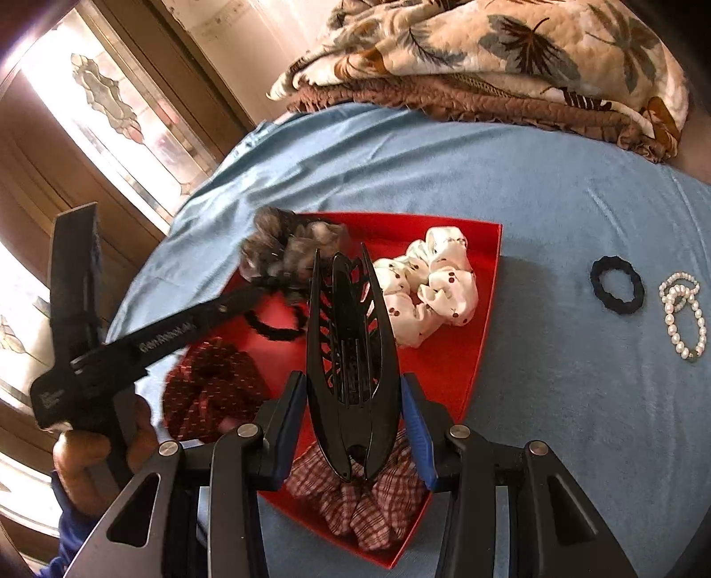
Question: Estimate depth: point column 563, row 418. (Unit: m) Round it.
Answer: 0.12 m

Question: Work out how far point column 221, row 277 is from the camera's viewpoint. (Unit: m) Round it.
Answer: 0.33 m

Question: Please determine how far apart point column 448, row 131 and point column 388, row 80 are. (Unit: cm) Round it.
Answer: 18 cm

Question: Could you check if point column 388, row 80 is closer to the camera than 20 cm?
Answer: no

